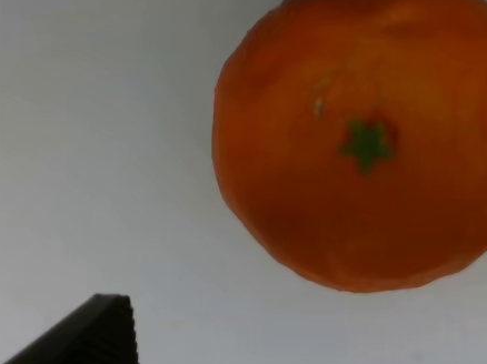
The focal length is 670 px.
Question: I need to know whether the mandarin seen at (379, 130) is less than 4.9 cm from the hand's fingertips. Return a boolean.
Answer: True

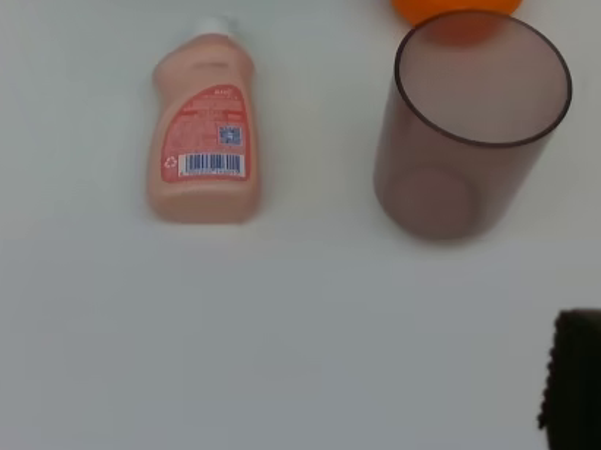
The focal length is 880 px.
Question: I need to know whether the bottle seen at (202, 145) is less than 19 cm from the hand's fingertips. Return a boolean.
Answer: False

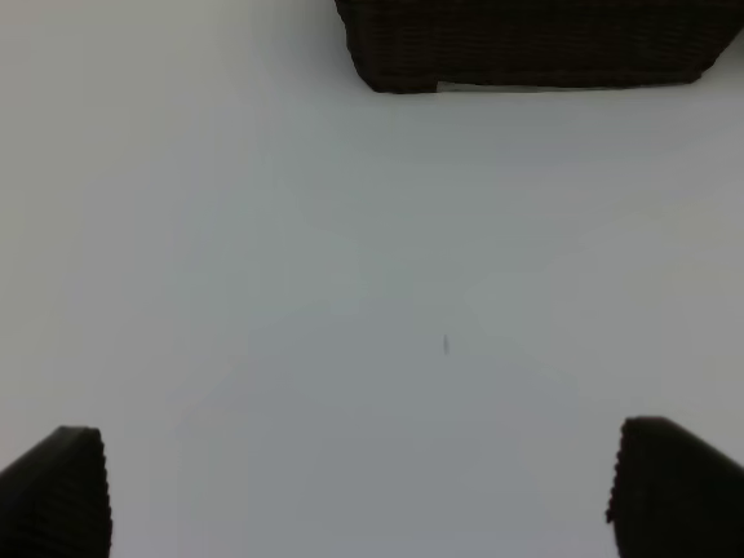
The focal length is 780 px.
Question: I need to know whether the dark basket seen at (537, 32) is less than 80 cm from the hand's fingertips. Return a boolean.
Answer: True

